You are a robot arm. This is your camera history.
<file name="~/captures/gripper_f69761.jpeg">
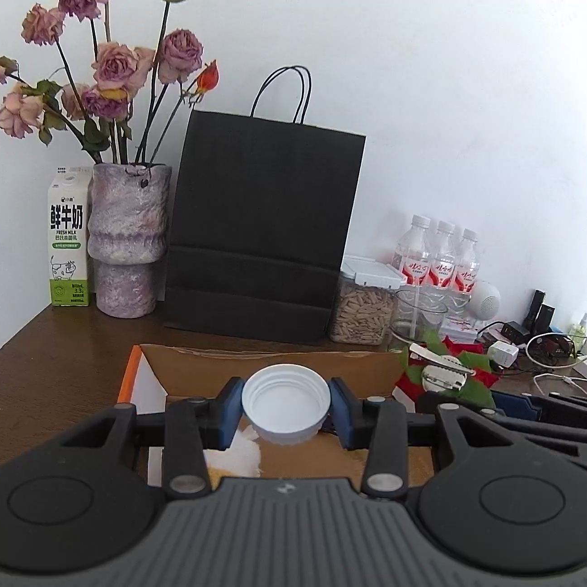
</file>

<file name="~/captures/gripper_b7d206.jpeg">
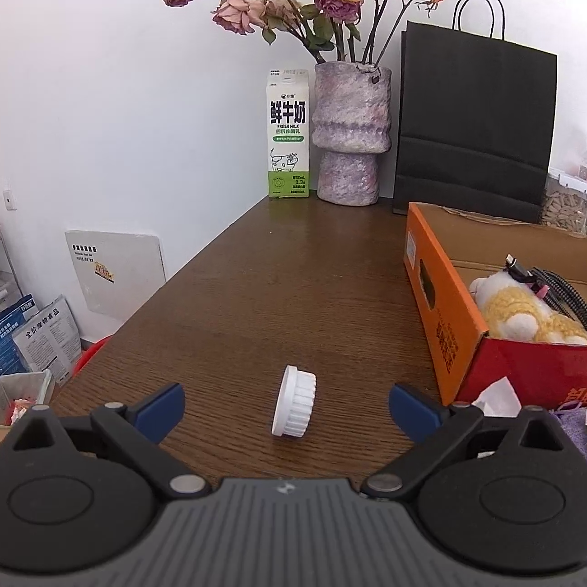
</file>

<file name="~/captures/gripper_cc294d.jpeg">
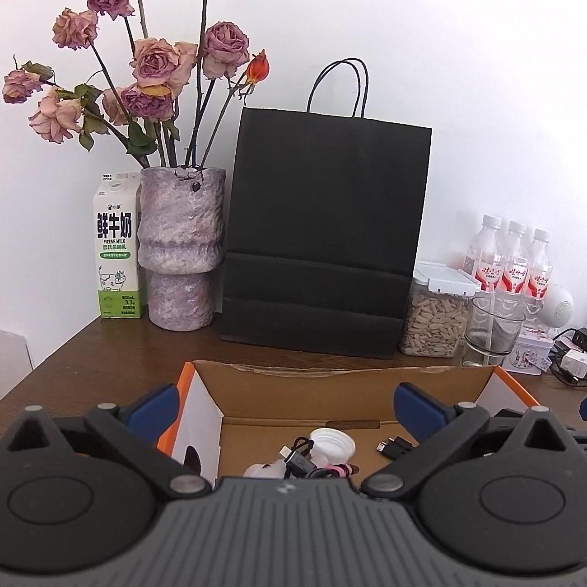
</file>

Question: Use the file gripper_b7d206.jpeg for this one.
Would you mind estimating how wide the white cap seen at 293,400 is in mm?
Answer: 19 mm.

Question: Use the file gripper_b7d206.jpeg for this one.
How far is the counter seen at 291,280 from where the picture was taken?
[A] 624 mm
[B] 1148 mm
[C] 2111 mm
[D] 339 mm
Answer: [D]

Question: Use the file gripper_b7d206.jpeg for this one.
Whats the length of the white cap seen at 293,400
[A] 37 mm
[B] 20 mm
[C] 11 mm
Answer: [A]

